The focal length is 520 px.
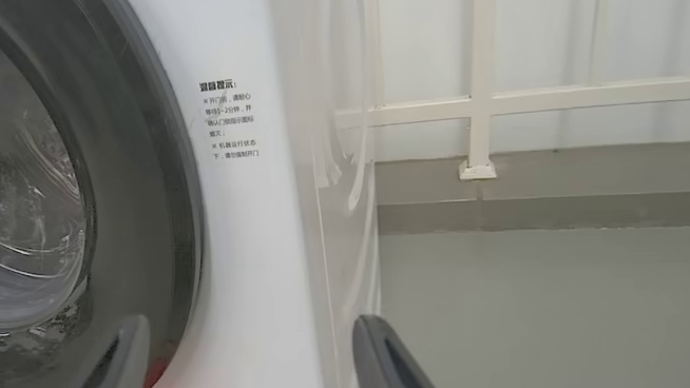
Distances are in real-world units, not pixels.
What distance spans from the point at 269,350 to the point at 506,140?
41.64 inches

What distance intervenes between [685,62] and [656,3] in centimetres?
12.9

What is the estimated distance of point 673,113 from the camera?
4.097 ft

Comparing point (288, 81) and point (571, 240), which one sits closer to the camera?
point (288, 81)

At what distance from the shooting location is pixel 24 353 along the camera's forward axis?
39.1 cm

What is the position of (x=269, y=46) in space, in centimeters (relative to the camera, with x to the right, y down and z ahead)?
(-4.2, -7.8, 29.1)

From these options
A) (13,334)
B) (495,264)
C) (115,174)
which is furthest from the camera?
(495,264)

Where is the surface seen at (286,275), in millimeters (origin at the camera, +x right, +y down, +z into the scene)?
(-38, 53, 341)

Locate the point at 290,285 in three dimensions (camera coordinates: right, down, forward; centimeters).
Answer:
(-3.6, 6.0, 34.4)

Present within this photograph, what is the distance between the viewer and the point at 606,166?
4.021ft

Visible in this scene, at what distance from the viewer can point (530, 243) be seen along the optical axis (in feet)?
3.643

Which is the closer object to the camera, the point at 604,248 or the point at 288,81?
the point at 288,81

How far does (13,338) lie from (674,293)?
94.7cm

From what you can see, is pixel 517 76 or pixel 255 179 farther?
pixel 517 76

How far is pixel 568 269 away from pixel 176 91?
2.889ft

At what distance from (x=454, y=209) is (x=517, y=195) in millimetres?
121

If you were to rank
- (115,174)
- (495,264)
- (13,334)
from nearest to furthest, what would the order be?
1. (115,174)
2. (13,334)
3. (495,264)

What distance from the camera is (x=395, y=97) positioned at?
127.0cm

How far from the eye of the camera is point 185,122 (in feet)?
1.011

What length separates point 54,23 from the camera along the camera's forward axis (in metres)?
0.277

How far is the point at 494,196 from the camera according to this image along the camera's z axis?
3.815ft

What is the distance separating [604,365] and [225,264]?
63.1cm

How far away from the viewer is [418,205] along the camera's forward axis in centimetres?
116.5
